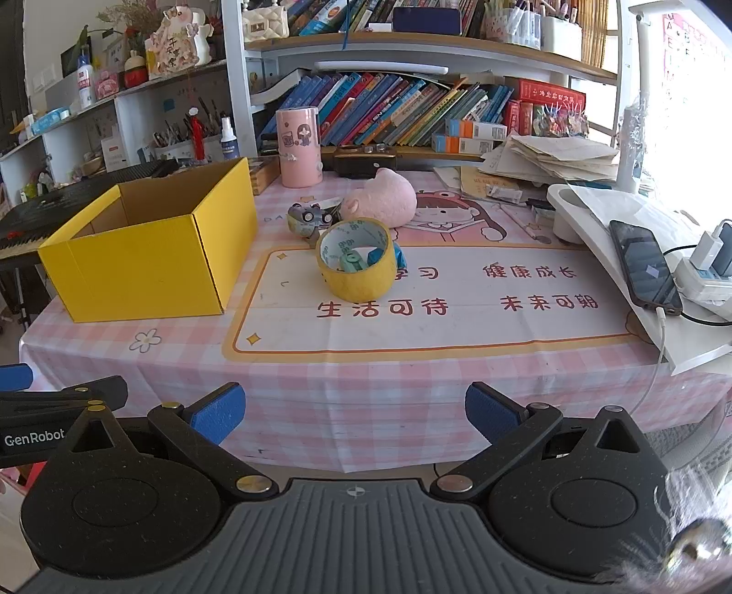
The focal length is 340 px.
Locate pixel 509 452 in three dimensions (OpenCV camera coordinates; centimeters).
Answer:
(3.4, 3.2, 6.4)

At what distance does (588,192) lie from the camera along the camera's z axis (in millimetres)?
426

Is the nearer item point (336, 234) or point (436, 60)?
point (336, 234)

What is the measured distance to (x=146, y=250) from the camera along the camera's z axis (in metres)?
0.291

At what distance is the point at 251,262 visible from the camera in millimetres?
435

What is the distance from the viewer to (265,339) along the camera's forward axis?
320 mm

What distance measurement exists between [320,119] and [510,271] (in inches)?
24.00

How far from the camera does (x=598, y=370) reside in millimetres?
266

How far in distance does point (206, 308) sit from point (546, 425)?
1.129 feet

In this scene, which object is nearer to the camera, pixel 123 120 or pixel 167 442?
pixel 167 442

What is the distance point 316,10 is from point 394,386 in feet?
2.612

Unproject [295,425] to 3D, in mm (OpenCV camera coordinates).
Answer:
(-58, 122, 326)

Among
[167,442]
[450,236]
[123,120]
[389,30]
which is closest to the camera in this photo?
[167,442]

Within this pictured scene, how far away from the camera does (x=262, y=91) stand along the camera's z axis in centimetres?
67.3

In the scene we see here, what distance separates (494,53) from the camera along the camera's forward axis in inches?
24.86

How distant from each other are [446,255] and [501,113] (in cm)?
55.5

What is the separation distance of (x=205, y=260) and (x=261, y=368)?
0.391 feet

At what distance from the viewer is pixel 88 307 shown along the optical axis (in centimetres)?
32.9

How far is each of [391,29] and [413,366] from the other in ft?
2.365

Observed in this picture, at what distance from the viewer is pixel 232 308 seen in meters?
0.359

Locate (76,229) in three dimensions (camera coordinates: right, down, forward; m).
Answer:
(-0.371, -0.099, 0.339)

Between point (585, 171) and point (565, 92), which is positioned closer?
point (585, 171)

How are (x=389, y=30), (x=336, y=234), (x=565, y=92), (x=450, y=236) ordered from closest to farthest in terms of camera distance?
(x=336, y=234) < (x=450, y=236) < (x=389, y=30) < (x=565, y=92)
